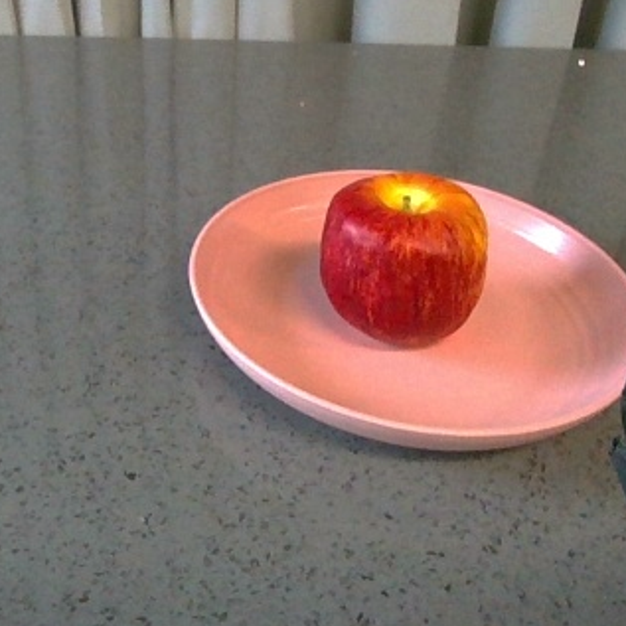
Input: Say how far the plate @ [563, 360] is from the apple @ [405, 257]. Round it.
Output: 9 cm
Input: Grasp planning: width of the apple? Round it.
Output: 7 cm
